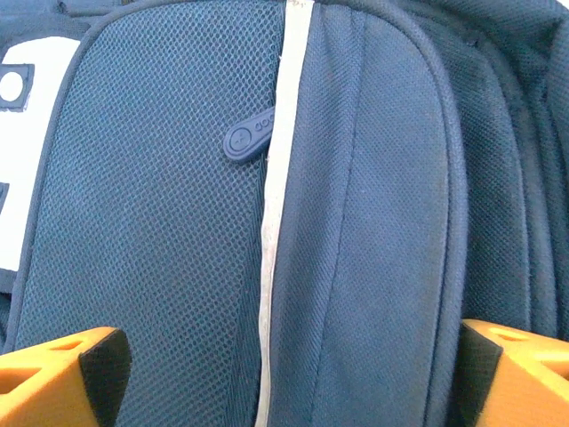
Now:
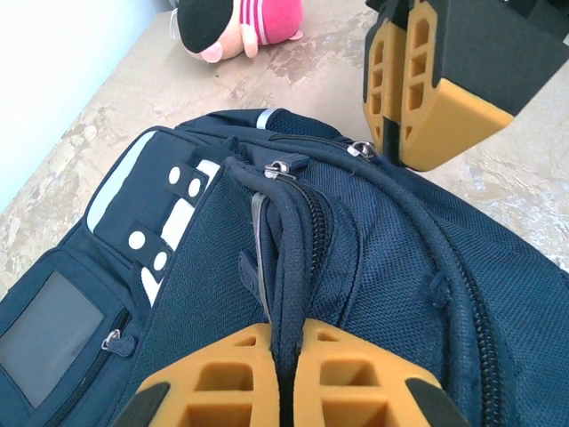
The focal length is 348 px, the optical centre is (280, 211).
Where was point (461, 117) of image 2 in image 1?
out of view
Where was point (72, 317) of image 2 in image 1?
out of view
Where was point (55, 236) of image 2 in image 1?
out of view
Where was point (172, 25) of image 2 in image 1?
out of view
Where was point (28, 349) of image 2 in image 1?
out of view
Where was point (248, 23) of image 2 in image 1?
out of view
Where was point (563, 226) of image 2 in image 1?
out of view
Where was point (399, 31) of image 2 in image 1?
out of view
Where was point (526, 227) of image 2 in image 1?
out of view
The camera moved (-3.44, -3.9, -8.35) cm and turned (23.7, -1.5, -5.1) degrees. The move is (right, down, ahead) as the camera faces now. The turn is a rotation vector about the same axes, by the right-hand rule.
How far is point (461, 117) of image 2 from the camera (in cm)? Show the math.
In image 1: out of view, so can't triangulate
Estimated depth ≈ 13.2 cm
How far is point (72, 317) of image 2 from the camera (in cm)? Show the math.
In image 1: out of view, so can't triangulate
Estimated depth ≈ 27.1 cm
